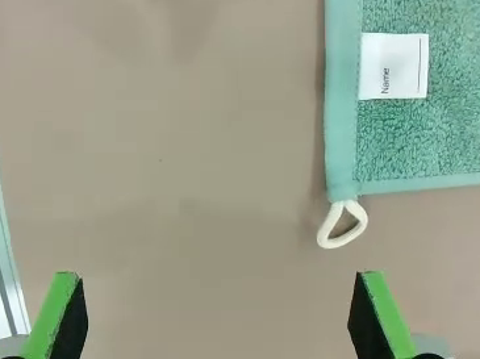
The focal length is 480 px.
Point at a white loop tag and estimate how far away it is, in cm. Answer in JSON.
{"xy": [345, 205], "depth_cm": 23.4}
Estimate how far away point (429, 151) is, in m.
0.23
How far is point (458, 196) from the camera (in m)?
0.24
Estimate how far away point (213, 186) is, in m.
0.23
